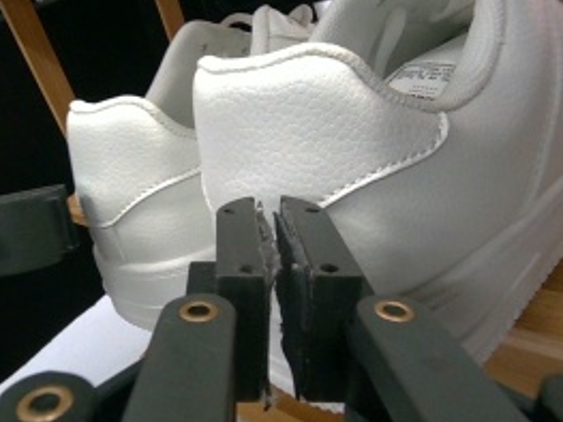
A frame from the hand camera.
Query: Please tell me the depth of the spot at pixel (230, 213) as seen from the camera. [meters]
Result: 0.107 m
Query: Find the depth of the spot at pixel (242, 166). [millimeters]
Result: 122 mm
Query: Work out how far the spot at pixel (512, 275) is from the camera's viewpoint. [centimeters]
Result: 13.5 cm
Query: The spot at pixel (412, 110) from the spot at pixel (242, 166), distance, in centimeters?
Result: 4.3 cm
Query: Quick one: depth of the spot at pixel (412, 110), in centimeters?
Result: 10.6 cm
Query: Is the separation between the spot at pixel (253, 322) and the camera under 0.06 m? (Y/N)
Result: N
